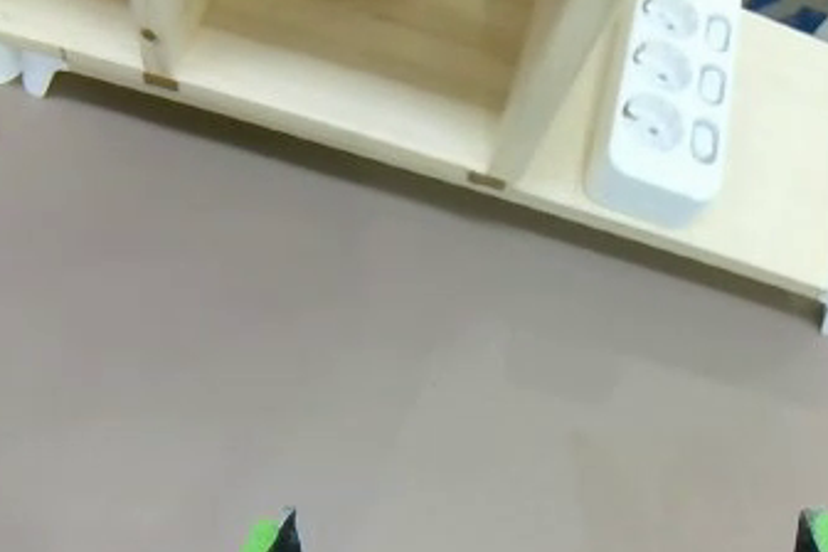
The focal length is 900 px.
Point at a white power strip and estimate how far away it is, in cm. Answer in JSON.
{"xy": [659, 158], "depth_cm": 48.7}
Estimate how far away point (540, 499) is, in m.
0.497
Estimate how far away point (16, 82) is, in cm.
49.5
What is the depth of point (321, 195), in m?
0.525
